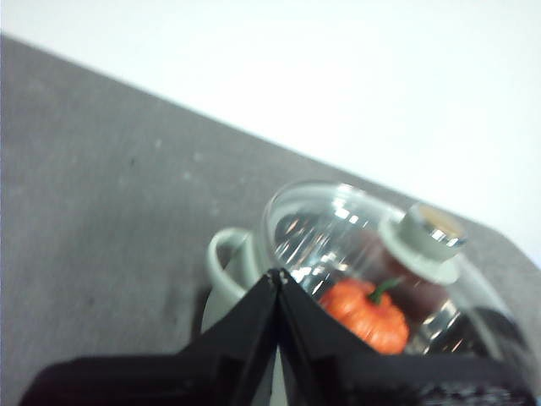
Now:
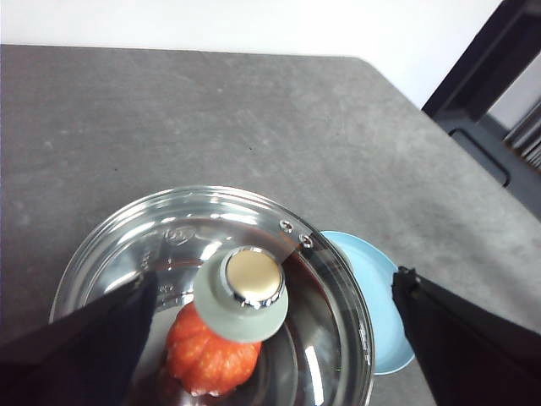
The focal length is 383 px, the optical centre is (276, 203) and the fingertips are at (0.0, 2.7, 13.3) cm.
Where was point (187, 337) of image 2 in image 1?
[341, 295]
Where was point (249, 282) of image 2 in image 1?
[442, 224]
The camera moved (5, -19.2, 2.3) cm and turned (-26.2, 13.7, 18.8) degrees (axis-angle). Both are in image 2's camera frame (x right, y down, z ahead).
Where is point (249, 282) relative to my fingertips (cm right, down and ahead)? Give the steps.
Match in image 1: (442, 224)
Lens distortion: small
With the camera's turn undone = (442, 224) rotated by (26.2, -13.7, -18.8) degrees = (322, 3)
Shift in y = 3 - 282 = -279 px
Pixels from centre = 3 - 203 = -200 px
Depth = (focal length * move down - pixels from centre * move ahead) / shift = (383 * (-19.2) - (-200) * 2.3) / (-279) = (-7353.6 - (-460)) / (-279) = -6893.6 / (-279) = 24.7 cm
Right of the camera = (x - centre x) * depth / focal length = (249 - 276) * 24.7 / 383 = -1.7 cm
Down from the camera = (y - centre y) * depth / focal length = (282 - 203) * 24.7 / 383 = 5.1 cm
Offset = (right, down, depth) - fingertips = (-1.7, 5.1, 24.7) - (0.0, 2.7, 13.3) = (-1.7, 2.4, 11.4) cm
Between the fingers? no
